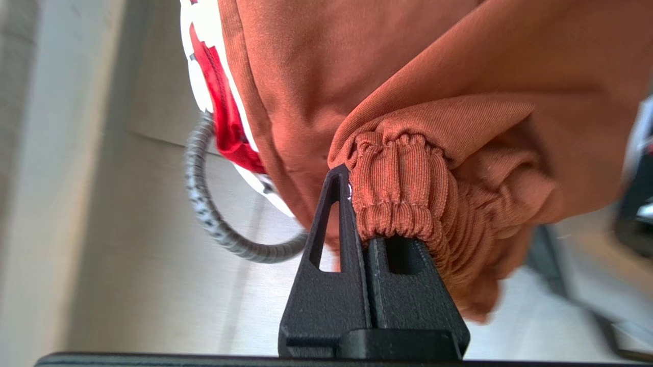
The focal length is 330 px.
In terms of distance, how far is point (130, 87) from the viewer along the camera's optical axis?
1.601 feet

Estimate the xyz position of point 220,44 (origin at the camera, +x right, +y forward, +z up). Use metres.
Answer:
(-0.068, 0.206, 0.089)

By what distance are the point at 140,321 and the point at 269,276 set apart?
0.809 ft

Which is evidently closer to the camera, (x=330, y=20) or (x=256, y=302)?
(x=330, y=20)

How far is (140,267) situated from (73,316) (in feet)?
0.395

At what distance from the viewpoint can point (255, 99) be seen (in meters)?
0.200

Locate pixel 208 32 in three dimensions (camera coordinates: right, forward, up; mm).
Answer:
(-78, 212, 100)

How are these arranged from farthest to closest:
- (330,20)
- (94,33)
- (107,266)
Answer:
1. (107,266)
2. (94,33)
3. (330,20)

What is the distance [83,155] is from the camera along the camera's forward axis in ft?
1.352

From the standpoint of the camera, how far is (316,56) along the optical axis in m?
0.187

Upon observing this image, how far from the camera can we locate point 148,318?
0.602 meters

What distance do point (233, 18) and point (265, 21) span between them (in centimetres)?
2.3

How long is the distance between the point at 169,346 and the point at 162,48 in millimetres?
532

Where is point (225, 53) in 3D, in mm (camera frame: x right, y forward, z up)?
(-62, 198, 81)

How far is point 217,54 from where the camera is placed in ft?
0.707

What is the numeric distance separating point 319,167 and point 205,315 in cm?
53.2

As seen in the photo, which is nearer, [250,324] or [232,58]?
[232,58]

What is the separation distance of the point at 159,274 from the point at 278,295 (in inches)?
8.61

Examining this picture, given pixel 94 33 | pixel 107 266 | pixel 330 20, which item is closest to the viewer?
pixel 330 20

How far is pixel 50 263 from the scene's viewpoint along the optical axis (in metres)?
0.393

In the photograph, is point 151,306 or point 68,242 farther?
point 151,306

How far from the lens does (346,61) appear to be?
7.51 inches

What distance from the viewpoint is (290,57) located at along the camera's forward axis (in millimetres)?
182
